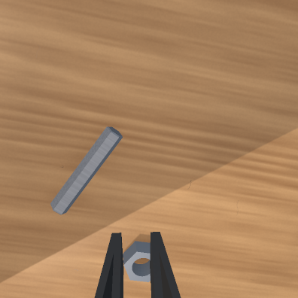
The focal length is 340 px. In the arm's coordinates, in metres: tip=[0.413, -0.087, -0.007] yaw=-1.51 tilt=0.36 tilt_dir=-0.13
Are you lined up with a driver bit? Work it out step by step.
Driver bit: pixel (86, 170)
Where the gripper would land: (126, 170)
Error right in the picture ≈ -0.017 m
Error up in the picture ≈ 0.005 m
Picture right, in the arm's axes = (cos(yaw), sin(yaw)) = (cos(-1.51), sin(-1.51)) = (0.061, -0.998)
Picture up, in the arm's axes = (-sin(yaw), cos(yaw)) = (0.998, 0.061)
Move = error right × picture right + error up × picture up = -0.017 × (0.061, -0.998) + 0.005 × (0.998, 0.061) = (0.004, 0.017) m
Target = tip + move = (0.413, -0.087) + (0.004, 0.017) = (0.417, -0.070) m
Distance to move = √(0.004² + 0.017²) = 0.017 m
Lined up (within 0.02 m)? 0.017 < 0.02, so yes
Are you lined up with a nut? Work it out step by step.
Nut: pixel (138, 269)
Where the gripper would land: (126, 170)
Error right in the picture ≈ 0.005 m
Error up in the picture ≈ -0.050 m
Picture right, in the arm's axes = (cos(yaw), sin(yaw)) = (cos(-1.51), sin(-1.51)) = (0.061, -0.998)
Picture up, in the arm's axes = (-sin(yaw), cos(yaw)) = (0.998, 0.061)
Move = error right × picture right + error up × picture up = 0.005 × (0.061, -0.998) + (-0.050) × (0.998, 0.061) = (-0.050, -0.008) m
Target = tip + move = (0.413, -0.087) + (-0.050, -0.008) = (0.363, -0.095) m
Distance to move = √((-0.050)² + (-0.008)²) = 0.051 m
Lined up (within 0.02 m)? 0.051 ≥ 0.02, so no
